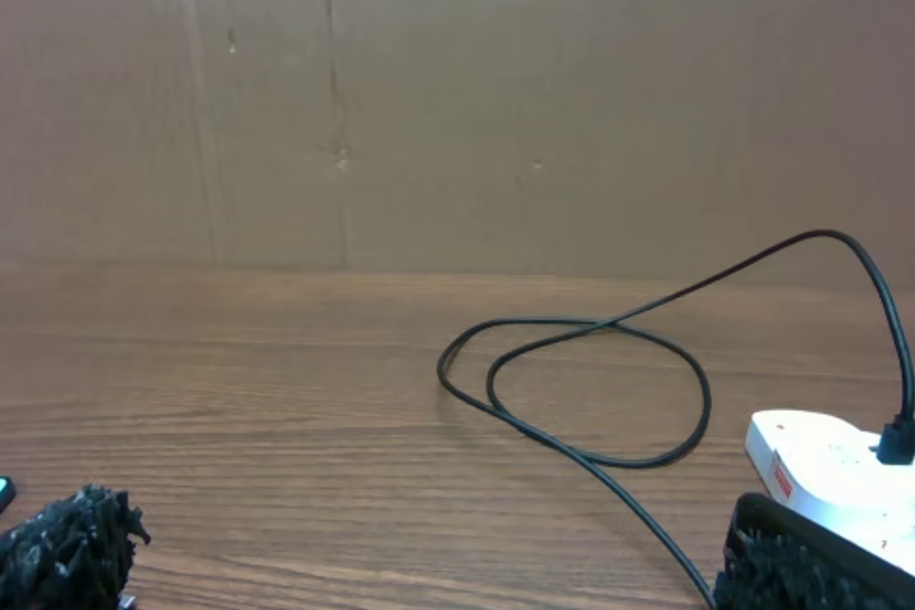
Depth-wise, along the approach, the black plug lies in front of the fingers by 15.6cm.
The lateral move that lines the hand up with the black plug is 21.3cm to the right.
